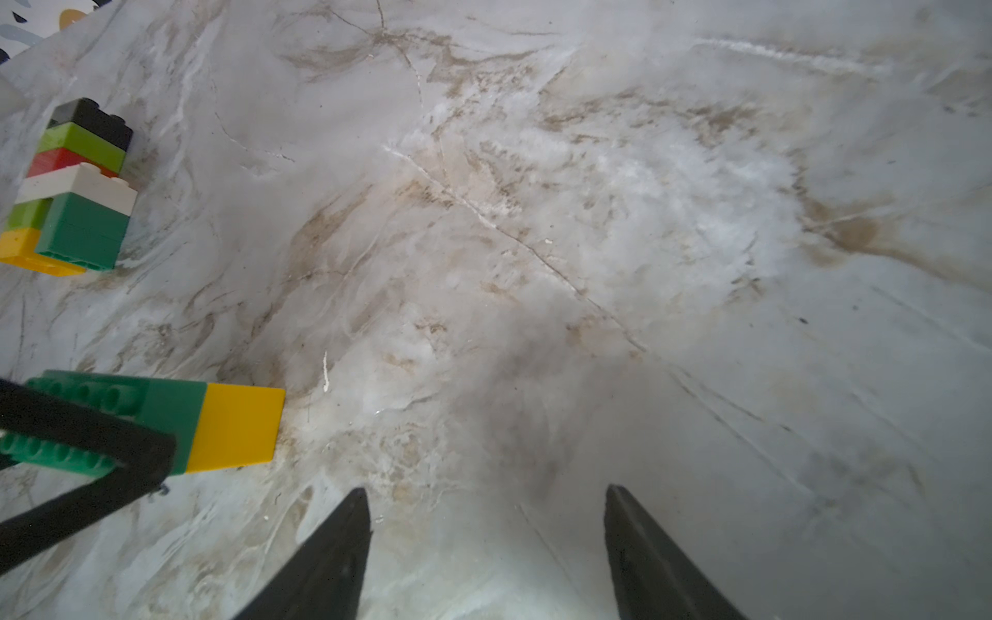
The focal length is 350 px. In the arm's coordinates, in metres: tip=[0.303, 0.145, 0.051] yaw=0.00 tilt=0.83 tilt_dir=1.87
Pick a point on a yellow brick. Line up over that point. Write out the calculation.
Yellow brick: pixel (243, 412)
Going straight down, the gripper lands at: (522, 486)
Gap right in the picture ≈ -0.116 m
Gap up in the picture ≈ 0.024 m
Picture right, in the arm's axes = (cos(yaw), sin(yaw)) = (cos(0.00), sin(0.00)) = (1.000, 0.000)
Picture up, in the arm's axes = (-sin(yaw), cos(yaw)) = (0.000, 1.000)
Move = gap right * picture right + gap up * picture up = -0.116 * (1.000, 0.000) + 0.024 * (0.000, 1.000) = (-0.116, 0.024) m
New position = tip + move = (0.303, 0.145) + (-0.116, 0.024) = (0.187, 0.169) m
Length of the move = sqrt((-0.116)^2 + 0.024^2) = 0.118 m
Lined up already (within 0.02 m)? 0.118 >= 0.02, so no
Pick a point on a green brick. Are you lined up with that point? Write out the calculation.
Green brick: pixel (84, 138)
Going straight down, the gripper lands at: (522, 486)
Gap right in the picture ≈ -0.311 m
Gap up in the picture ≈ 0.204 m
Picture right, in the arm's axes = (cos(yaw), sin(yaw)) = (cos(0.00), sin(0.00)) = (1.000, 0.000)
Picture up, in the arm's axes = (-sin(yaw), cos(yaw)) = (0.000, 1.000)
Move = gap right * picture right + gap up * picture up = -0.311 * (1.000, 0.000) + 0.204 * (0.000, 1.000) = (-0.311, 0.204) m
New position = tip + move = (0.303, 0.145) + (-0.311, 0.204) = (-0.008, 0.349) m
Length of the move = sqrt((-0.311)^2 + 0.204^2) = 0.372 m
Lined up (within 0.02 m)? 0.372 >= 0.02, so no
